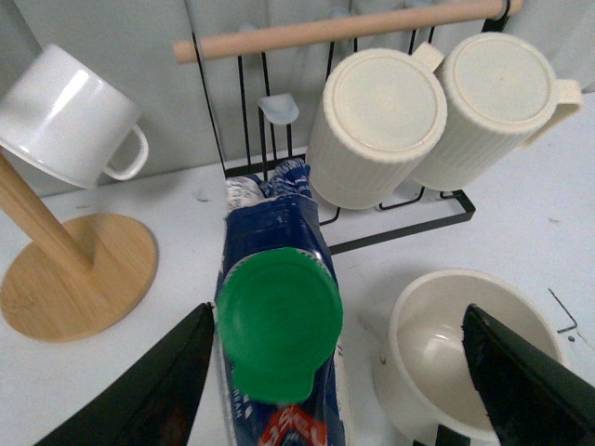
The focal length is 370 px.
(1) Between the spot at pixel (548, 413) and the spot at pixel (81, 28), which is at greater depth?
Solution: spot at pixel (81, 28)
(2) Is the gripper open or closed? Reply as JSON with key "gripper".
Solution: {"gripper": "open"}
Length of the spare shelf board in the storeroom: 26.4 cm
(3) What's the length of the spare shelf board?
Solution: The spare shelf board is 26.4 cm long.
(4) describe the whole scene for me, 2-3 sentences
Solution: The camera looks down at a white surface where a blue and white package with a round green cap stands in the middle. Cream mugs sit at the upper right by a dark wire rack with a wooden bar, and another white mug or cup is at the lower right. On the left, a white mug hangs from a wooden stand with a round base.
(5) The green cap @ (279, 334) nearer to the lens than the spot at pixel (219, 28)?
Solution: Yes.
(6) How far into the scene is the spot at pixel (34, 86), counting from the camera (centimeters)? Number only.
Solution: 21.8
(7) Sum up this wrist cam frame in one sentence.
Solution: A carton or pouch with a green cap sits on a white surface among several white and cream mugs, a dark wire rack and a wooden stand, with dark gripper fingers at the bottom edge.
